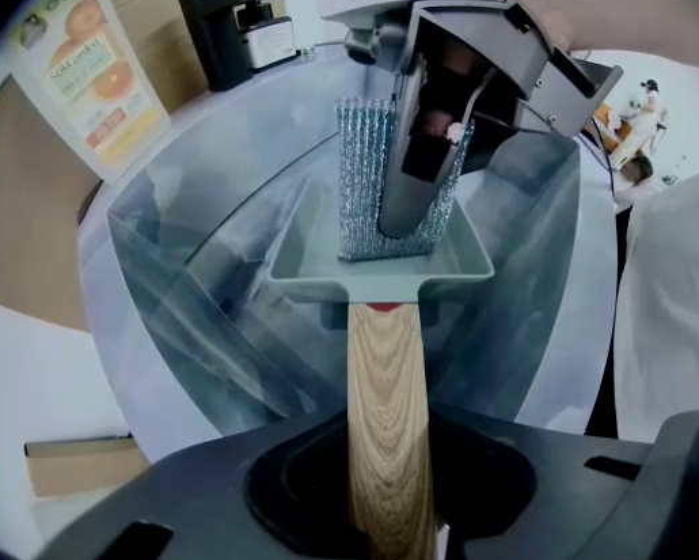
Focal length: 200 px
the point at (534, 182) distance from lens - 22.3 centimetres
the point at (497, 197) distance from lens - 24.7 centimetres
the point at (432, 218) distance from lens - 13.8 centimetres
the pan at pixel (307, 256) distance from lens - 17.3 centimetres
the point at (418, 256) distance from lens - 16.3 centimetres
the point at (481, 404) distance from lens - 8.6 centimetres
